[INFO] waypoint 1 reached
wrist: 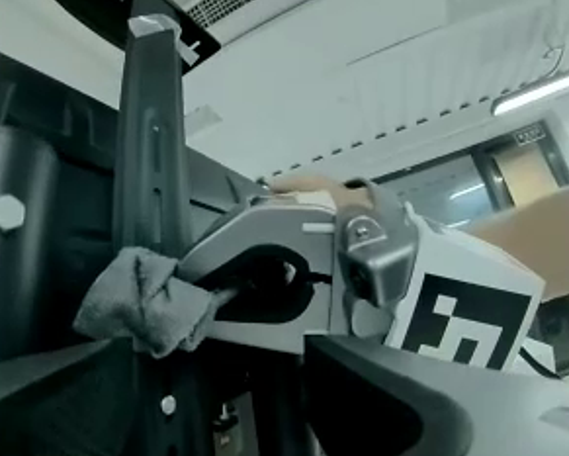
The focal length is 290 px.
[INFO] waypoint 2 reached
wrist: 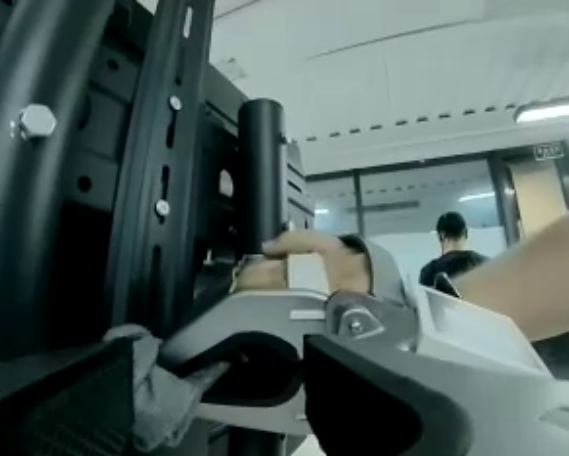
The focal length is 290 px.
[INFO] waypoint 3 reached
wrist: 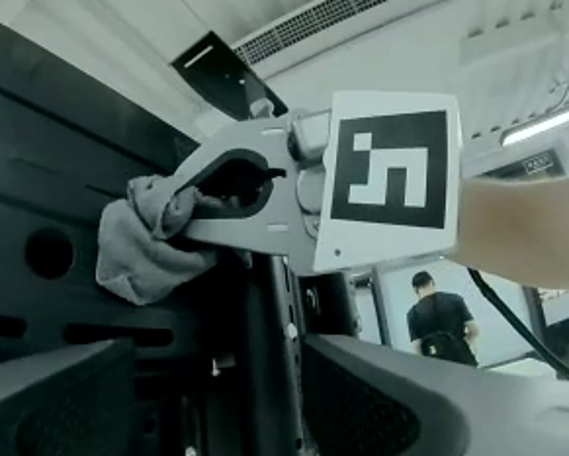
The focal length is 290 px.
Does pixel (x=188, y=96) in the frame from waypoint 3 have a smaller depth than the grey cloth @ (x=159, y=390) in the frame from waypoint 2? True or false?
False
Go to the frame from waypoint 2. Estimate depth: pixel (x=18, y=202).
~3in
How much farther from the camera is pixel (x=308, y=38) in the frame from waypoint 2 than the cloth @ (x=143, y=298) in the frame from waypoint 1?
54in
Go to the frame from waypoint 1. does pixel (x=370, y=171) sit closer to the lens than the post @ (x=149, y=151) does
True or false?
False
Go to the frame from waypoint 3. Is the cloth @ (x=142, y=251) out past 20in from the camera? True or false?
False
